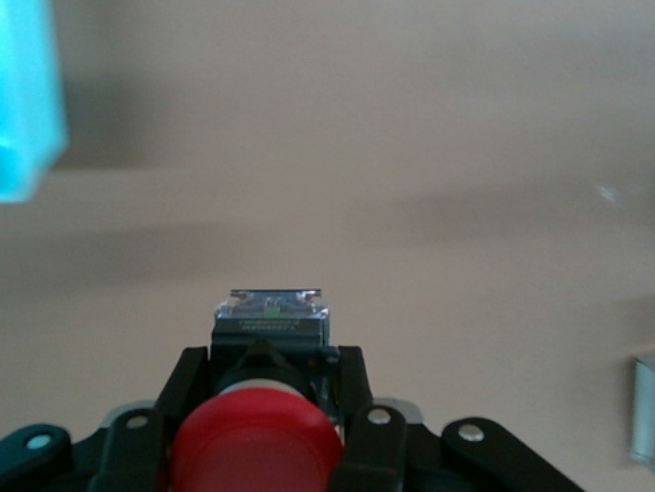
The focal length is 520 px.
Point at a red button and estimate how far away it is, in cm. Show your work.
Location: (257, 443)
Edges: (174, 440), (340, 440)
Size in pixels = 340 - 174 = 166 px
True size ≈ 3.5 cm
Depth = focal length * true size / size in pixels = 520 * 3.5 / 166 = 11.0 cm
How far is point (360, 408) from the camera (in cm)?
12.3
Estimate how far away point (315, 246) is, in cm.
32.7
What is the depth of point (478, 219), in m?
0.34
